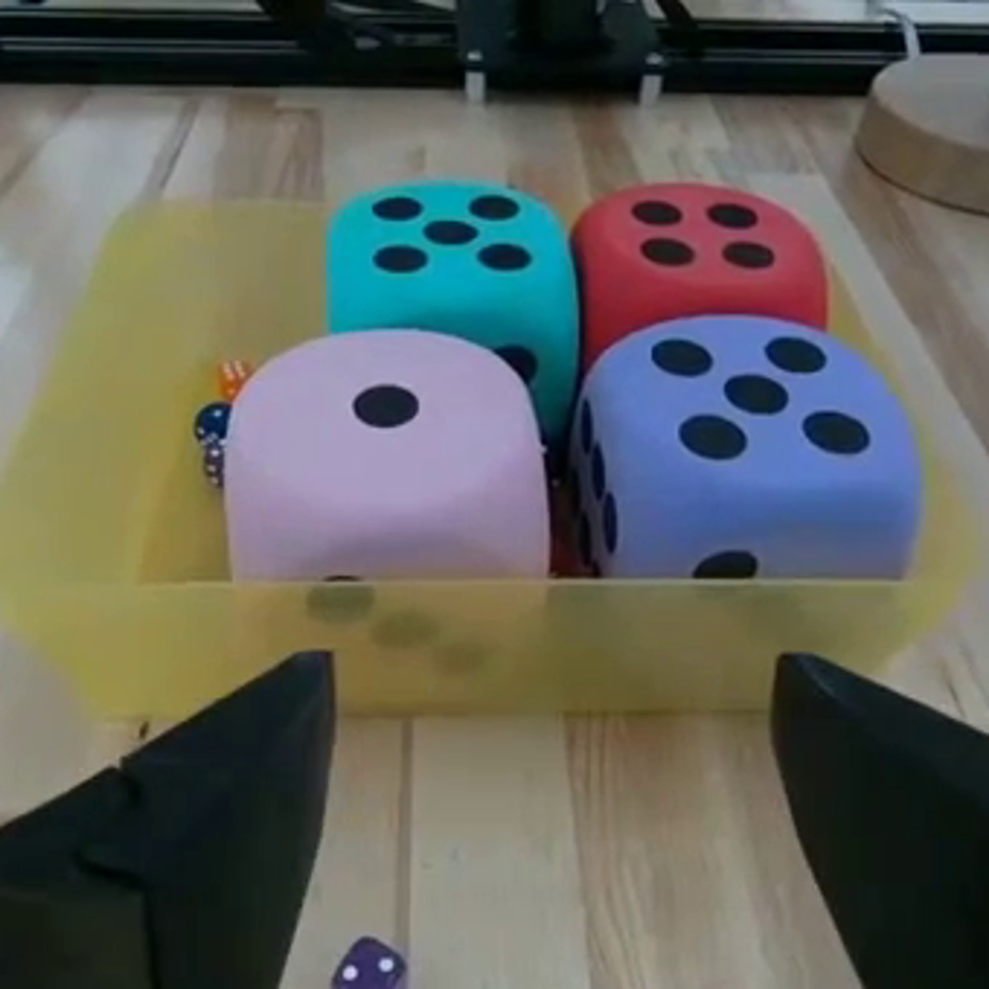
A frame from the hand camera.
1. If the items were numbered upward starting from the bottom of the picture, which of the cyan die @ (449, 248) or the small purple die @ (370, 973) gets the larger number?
The cyan die
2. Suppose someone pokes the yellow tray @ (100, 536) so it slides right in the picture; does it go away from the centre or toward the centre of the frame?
Toward the centre
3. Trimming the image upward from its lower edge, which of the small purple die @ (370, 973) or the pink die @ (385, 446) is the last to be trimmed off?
The pink die
